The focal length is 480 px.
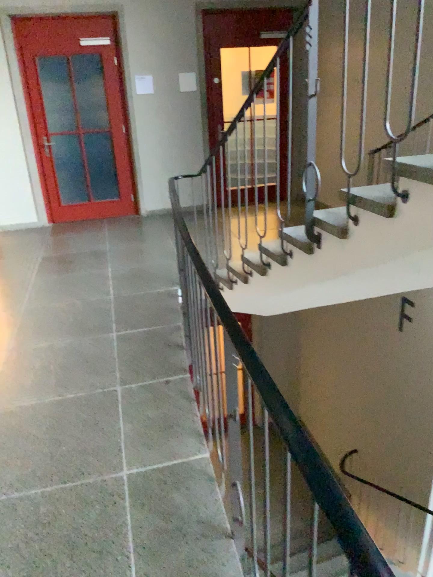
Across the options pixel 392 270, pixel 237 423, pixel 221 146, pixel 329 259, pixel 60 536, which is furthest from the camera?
pixel 221 146

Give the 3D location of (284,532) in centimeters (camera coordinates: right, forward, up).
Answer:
(20, 136, -71)

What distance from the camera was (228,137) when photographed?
3135 mm

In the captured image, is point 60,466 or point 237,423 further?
point 60,466

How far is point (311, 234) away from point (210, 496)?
130 centimetres

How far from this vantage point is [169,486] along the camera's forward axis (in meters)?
2.02

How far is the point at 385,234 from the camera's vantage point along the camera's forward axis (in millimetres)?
1888

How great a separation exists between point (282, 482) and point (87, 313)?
2700mm

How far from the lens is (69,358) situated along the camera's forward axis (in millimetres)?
3074

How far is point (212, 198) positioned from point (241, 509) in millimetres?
2337

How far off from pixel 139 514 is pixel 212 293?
928mm

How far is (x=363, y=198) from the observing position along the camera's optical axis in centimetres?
191

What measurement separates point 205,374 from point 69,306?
1.98 metres

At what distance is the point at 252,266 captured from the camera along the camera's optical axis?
129 inches

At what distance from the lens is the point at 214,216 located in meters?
3.66

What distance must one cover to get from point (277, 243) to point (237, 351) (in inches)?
59.4

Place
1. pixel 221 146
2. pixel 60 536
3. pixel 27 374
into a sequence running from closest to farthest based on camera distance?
1. pixel 60 536
2. pixel 27 374
3. pixel 221 146

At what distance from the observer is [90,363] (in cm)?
301

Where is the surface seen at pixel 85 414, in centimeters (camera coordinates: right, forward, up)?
(-68, 251, -70)

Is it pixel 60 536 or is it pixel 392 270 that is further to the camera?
pixel 392 270

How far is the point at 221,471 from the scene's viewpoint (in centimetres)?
199

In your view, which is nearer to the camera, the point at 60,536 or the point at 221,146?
the point at 60,536

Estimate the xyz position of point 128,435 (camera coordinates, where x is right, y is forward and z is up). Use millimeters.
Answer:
(-426, 2348, -749)
